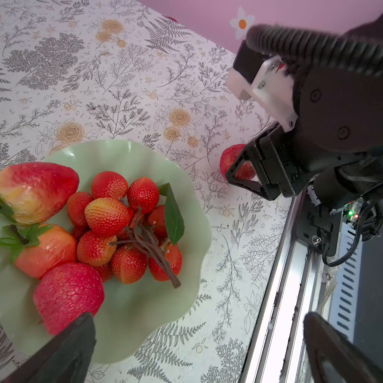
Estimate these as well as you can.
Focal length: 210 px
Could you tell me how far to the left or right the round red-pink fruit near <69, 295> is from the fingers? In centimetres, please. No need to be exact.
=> 11 centimetres left
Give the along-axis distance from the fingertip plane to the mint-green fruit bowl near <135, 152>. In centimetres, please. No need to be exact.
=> 21 centimetres
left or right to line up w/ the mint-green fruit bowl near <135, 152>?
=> left
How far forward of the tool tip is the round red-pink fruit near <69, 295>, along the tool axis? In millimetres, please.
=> 65 millimetres
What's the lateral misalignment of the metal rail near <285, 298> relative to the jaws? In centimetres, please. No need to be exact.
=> 12 centimetres right
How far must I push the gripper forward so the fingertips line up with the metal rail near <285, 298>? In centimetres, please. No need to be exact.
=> 14 centimetres
